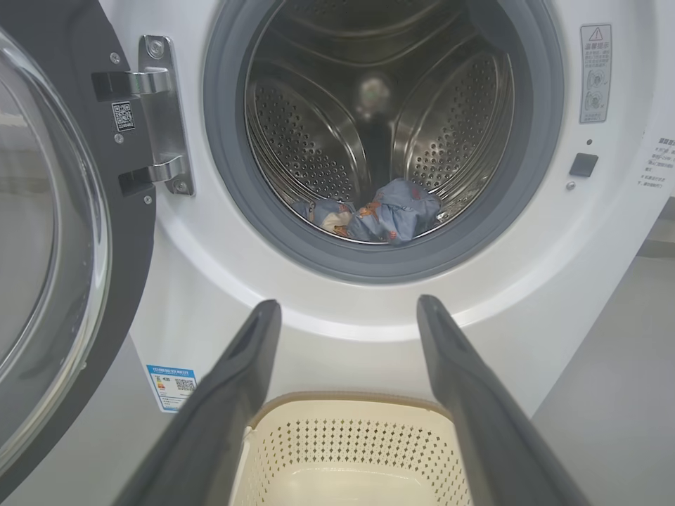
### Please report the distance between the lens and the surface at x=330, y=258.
Along the camera's viewing axis, the surface at x=330, y=258 is 15.0 in out.

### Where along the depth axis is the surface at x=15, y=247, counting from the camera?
The range from the camera to the surface at x=15, y=247 is 7.7 in.

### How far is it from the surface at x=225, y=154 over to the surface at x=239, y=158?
The vector from the surface at x=225, y=154 to the surface at x=239, y=158 has a length of 0.5 in.

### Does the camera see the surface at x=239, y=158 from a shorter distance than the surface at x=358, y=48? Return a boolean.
True

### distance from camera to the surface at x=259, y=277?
As far as I can tell, the surface at x=259, y=277 is 15.5 in from the camera.

